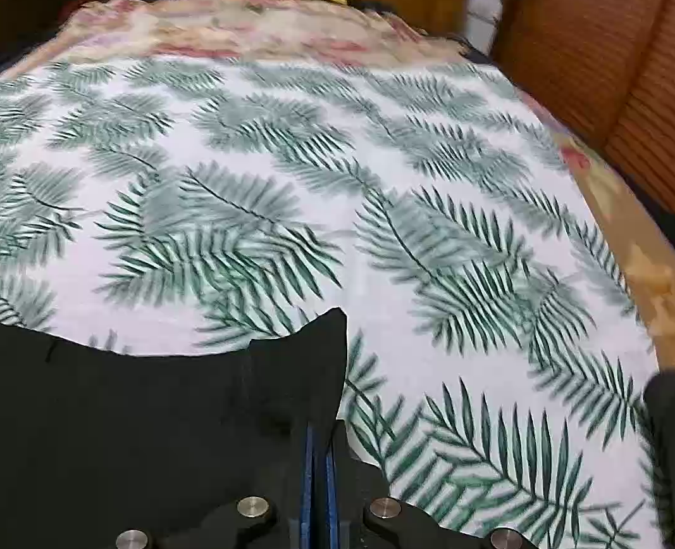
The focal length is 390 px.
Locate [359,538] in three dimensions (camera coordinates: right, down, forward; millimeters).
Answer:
(5, 52, 67)

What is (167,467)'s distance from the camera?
12.2 cm

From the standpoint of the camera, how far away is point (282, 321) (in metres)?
0.185

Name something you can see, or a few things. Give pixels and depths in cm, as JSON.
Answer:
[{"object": "black garment", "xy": [68, 438], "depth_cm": 12.2}]

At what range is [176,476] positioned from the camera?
0.393 ft

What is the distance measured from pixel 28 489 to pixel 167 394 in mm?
75

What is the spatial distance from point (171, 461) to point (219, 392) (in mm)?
34

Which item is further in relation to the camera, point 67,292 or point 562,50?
point 562,50

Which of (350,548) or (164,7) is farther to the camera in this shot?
(164,7)

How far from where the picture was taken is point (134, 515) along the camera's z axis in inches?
4.19

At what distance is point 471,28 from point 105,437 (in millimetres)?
1738

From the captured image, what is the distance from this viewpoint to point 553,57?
3.000 ft

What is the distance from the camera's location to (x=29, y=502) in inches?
3.93

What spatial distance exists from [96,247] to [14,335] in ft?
0.235

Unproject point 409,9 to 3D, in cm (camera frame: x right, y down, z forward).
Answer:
(29.2, -105.9, 130.9)

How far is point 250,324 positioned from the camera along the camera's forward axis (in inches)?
7.11

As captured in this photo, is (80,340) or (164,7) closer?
(80,340)

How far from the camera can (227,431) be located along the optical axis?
135mm
